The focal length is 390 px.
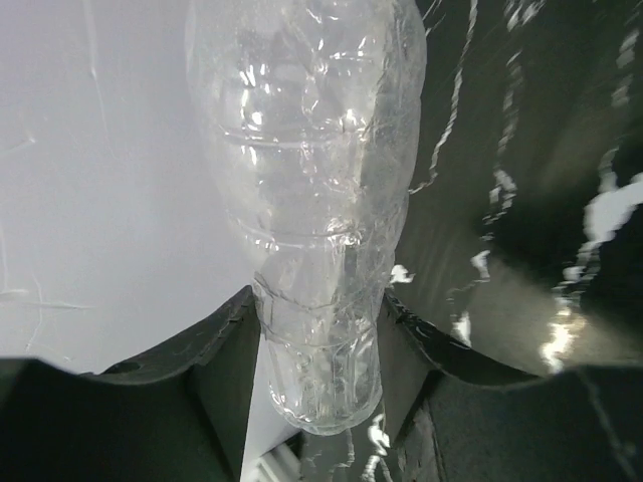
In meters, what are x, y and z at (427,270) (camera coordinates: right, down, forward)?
(0.051, 0.013, 0.189)

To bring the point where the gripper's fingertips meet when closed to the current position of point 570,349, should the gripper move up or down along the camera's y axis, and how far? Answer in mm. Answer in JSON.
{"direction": "down", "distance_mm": 20}

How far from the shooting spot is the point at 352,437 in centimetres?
26.3

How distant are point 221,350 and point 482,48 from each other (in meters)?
0.14

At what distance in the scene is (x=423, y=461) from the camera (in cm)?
7.6

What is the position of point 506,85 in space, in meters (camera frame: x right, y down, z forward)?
(0.068, -0.059, 0.144)

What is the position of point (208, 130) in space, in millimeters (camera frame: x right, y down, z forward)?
(-55, -55, 188)

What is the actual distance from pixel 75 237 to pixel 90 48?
81 mm

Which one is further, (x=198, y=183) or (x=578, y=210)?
(x=198, y=183)

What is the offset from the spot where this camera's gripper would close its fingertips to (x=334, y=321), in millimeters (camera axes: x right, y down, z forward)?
(5, 5, -25)

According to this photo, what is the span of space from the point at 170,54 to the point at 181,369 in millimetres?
147

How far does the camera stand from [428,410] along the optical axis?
2.82 inches

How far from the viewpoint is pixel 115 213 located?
0.601ft

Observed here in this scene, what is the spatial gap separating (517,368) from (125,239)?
19.0 cm

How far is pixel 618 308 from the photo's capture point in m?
0.13

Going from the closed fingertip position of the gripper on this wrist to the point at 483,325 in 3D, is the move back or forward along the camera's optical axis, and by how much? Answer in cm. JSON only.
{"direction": "forward", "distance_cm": 2.3}

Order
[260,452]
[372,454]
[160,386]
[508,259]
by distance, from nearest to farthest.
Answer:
[160,386]
[508,259]
[372,454]
[260,452]

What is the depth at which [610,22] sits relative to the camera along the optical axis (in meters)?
0.12

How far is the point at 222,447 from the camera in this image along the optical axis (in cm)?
9.1

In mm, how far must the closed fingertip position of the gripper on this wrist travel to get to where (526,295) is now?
83

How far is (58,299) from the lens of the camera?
18.5 centimetres

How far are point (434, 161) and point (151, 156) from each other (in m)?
0.13

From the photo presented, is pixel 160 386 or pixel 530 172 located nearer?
pixel 160 386

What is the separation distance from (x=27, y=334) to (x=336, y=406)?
150mm

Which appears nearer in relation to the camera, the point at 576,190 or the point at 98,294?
the point at 576,190

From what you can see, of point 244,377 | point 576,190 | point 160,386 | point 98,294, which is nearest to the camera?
point 160,386

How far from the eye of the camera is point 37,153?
0.15 metres
